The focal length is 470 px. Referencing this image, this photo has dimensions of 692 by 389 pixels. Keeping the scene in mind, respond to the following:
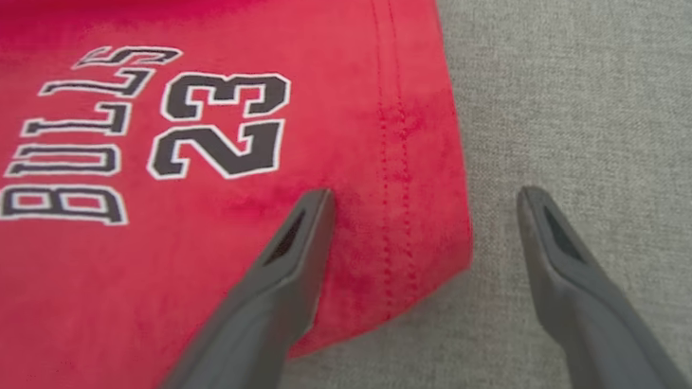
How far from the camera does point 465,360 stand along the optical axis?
0.106 metres

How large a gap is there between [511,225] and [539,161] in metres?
0.021

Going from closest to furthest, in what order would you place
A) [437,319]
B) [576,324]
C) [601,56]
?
1. [576,324]
2. [437,319]
3. [601,56]

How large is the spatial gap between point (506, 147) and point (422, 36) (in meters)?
0.042

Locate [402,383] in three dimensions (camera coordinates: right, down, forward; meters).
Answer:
(0.013, 0.042, 0.108)

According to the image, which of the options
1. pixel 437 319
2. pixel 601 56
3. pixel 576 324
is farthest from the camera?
pixel 601 56

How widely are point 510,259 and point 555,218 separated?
0.088ft

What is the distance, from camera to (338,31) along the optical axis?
141mm

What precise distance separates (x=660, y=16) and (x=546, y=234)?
0.109 m

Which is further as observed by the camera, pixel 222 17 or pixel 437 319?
pixel 222 17

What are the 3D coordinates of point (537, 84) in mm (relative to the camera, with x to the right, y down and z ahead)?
(58, -33, 133)

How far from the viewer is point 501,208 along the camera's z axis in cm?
11.8

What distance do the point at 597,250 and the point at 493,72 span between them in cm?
6.2

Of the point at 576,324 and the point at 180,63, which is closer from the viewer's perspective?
the point at 576,324

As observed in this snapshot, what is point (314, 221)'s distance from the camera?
94mm

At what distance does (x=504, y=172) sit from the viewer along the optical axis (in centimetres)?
12.2

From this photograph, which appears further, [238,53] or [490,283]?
[238,53]

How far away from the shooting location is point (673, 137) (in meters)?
0.117

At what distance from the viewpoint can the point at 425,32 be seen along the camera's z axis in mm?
134

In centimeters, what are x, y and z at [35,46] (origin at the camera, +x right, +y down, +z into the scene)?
(-8.9, -4.3, 14.8)

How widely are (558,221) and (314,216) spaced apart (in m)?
0.048

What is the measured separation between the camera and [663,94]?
124mm

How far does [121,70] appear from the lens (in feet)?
0.456
